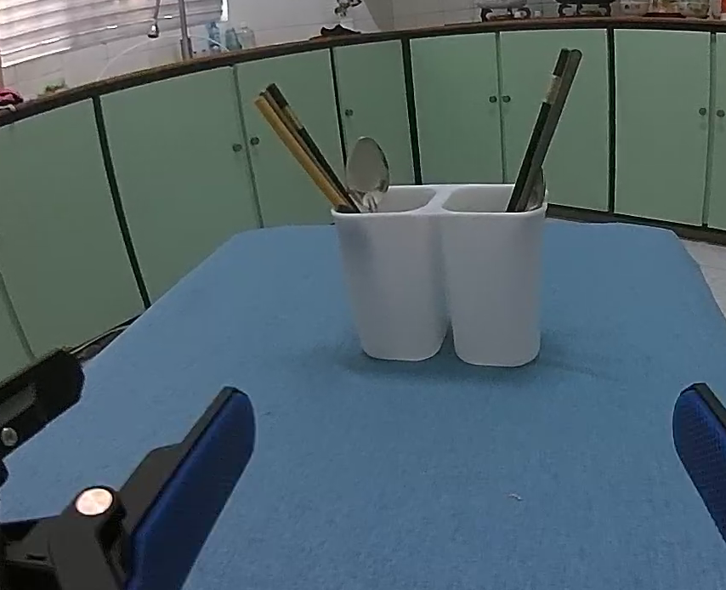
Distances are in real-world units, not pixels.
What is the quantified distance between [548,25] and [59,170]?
5.622 ft

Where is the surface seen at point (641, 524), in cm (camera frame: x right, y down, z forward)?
(14.0, 12.7, 23.1)

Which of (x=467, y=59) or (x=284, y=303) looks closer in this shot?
(x=284, y=303)

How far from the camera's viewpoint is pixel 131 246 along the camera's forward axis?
5.060 ft

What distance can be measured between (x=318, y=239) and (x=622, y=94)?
1.436m

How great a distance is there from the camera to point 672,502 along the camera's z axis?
0.237 metres

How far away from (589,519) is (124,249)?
1.571 metres

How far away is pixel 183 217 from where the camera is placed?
163.7 centimetres

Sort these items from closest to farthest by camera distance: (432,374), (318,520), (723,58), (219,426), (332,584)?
(219,426) < (332,584) < (318,520) < (432,374) < (723,58)

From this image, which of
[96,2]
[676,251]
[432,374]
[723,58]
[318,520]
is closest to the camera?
[318,520]

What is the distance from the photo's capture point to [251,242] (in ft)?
2.300

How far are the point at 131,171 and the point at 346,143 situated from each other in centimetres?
91.3

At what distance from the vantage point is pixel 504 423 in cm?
32.8

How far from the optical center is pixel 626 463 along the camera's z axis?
0.273 metres

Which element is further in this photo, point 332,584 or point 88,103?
point 88,103

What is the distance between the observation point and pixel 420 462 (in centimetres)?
31.2

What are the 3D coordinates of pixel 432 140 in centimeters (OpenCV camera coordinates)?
(30.2, -69.3, 227.6)

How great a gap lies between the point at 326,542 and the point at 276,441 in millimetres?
97

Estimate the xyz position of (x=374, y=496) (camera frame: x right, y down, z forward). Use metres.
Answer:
(0.003, 0.118, 0.293)

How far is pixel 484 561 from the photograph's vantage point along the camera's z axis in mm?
238

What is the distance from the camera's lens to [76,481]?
32.7 cm

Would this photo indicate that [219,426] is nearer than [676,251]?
Yes

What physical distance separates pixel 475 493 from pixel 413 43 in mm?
2193
